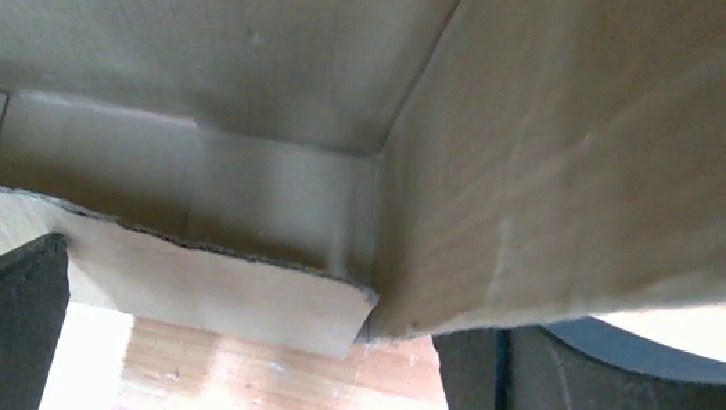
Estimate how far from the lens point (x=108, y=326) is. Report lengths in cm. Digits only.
18
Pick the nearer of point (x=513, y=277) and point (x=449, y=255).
point (x=513, y=277)
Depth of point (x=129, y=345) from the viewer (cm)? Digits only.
18
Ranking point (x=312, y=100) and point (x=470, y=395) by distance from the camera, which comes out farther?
point (x=312, y=100)
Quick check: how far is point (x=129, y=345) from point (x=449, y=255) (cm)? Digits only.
12
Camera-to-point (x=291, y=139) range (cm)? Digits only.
17
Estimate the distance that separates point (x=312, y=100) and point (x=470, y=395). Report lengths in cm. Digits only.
8
